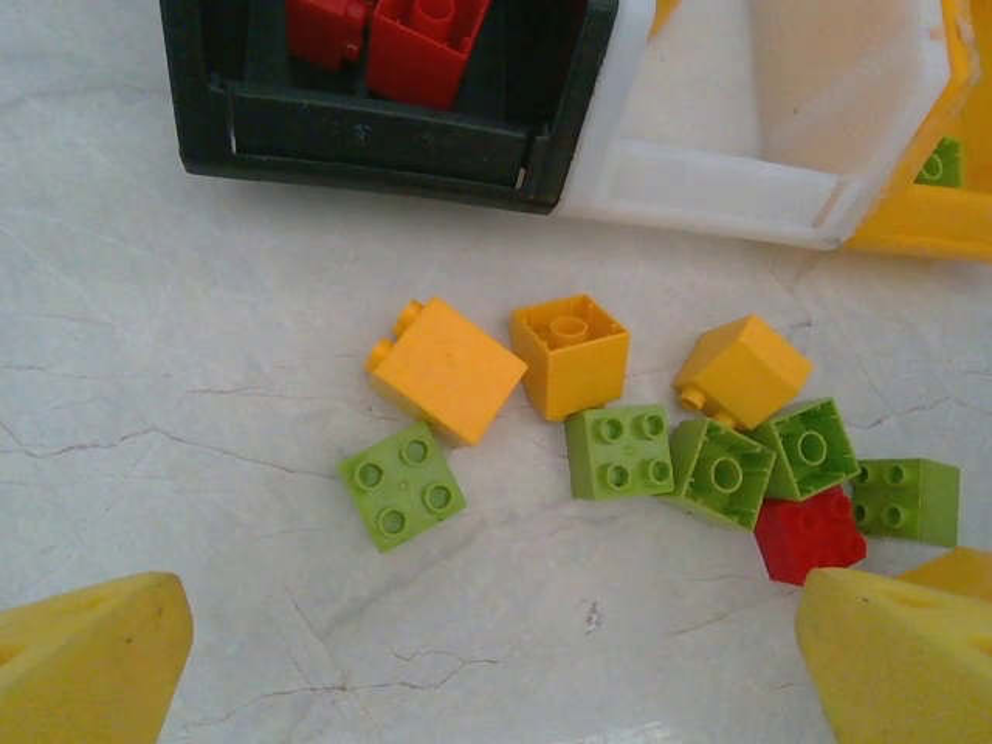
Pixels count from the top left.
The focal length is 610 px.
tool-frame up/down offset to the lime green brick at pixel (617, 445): 4 cm down
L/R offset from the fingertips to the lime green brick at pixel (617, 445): 5 cm right
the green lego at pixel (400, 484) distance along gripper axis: 9 cm
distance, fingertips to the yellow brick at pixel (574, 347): 12 cm
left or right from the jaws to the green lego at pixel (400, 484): left
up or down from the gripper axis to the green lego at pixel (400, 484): down
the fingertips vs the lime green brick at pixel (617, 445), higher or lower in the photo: lower
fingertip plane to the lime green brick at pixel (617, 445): 11 cm
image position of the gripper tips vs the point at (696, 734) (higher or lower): higher
